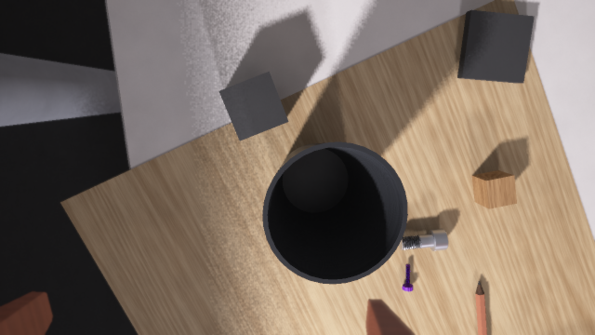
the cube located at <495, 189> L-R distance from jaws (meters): right by 0.182
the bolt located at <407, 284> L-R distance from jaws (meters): right by 0.117
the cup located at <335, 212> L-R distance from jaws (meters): right by 0.050
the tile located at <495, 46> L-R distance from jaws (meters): right by 0.179
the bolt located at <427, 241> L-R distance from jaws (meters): right by 0.130
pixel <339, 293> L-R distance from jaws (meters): right by 0.057
